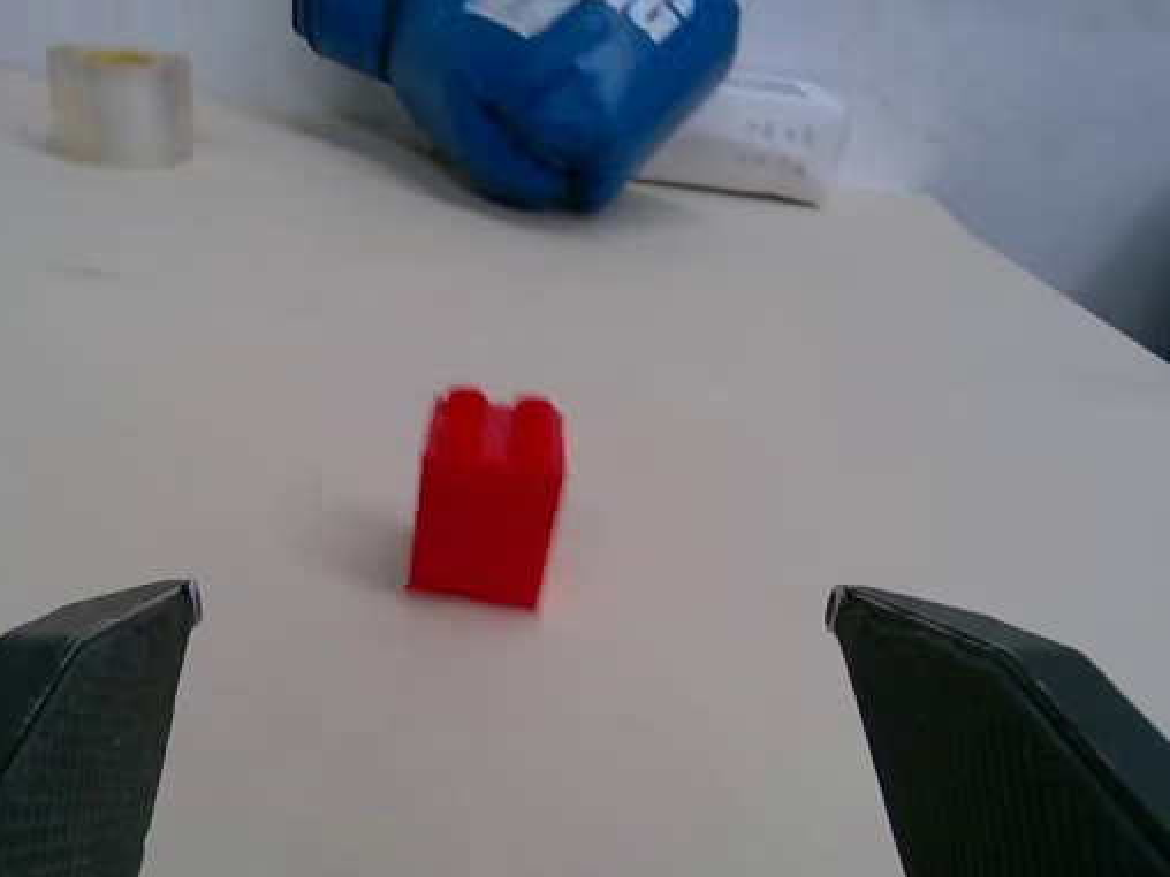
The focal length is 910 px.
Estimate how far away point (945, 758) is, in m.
0.079
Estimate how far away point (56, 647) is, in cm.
7.3
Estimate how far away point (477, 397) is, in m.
0.228
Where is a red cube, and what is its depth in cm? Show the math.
Pixel: (494, 456)
Edge pixels: (475, 598), (501, 407)
Apparent size = sqrt((501 - 475)^2 + (598 - 407)^2) = 193 px
Physical size: about 4.8 cm
Distance from the camera = focal length * physical size / apparent size = 910 * 4.8 / 193 = 22.6 cm
